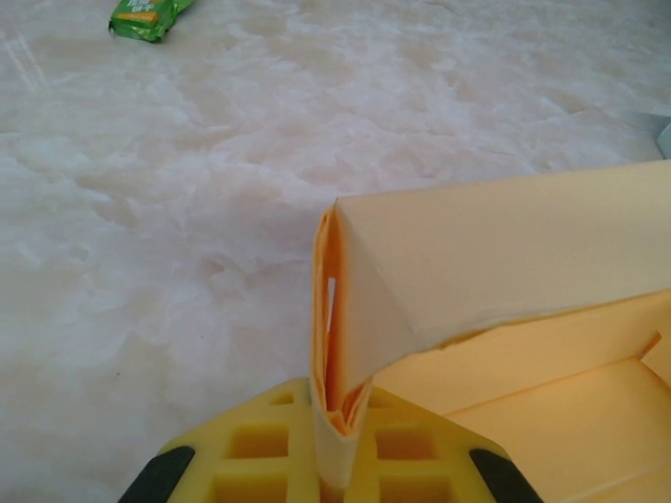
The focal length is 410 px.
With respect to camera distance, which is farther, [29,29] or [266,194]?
[29,29]

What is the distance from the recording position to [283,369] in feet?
0.61

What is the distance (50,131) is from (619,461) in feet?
1.09

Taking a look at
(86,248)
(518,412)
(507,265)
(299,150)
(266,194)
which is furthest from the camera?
(299,150)

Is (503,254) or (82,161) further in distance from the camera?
(82,161)

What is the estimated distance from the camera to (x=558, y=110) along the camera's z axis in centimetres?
32.0

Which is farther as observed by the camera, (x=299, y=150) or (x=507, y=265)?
(x=299, y=150)

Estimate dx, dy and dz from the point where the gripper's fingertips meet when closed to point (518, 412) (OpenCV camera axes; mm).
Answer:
(70, 24, 58)

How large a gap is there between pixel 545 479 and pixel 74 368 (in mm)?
190

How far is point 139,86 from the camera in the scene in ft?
0.93

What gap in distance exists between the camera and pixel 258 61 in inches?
12.40

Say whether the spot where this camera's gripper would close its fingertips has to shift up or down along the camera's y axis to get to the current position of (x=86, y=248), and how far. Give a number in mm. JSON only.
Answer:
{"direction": "up", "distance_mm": 37}

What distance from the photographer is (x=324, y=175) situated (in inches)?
10.03

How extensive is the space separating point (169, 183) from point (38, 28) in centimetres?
19.8

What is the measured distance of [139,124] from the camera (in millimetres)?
263

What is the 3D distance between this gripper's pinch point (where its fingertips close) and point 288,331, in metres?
0.10

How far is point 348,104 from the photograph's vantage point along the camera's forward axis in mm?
297

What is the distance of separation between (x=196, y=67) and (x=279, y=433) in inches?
11.85

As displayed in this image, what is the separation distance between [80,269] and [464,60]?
1.074 feet

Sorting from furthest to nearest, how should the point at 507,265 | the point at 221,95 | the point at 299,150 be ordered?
the point at 221,95 → the point at 299,150 → the point at 507,265

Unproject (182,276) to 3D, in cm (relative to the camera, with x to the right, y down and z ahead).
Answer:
(-7.3, 1.1, 20.6)

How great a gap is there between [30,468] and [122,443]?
0.03m

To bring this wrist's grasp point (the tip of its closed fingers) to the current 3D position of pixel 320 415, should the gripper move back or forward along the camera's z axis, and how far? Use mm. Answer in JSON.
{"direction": "back", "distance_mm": 22}

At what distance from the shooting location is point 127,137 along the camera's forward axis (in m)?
0.26

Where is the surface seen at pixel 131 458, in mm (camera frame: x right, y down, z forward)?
(-77, 79, 159)

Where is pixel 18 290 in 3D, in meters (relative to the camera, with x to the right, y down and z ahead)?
(-0.146, 0.017, 0.192)

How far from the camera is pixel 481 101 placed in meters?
0.32
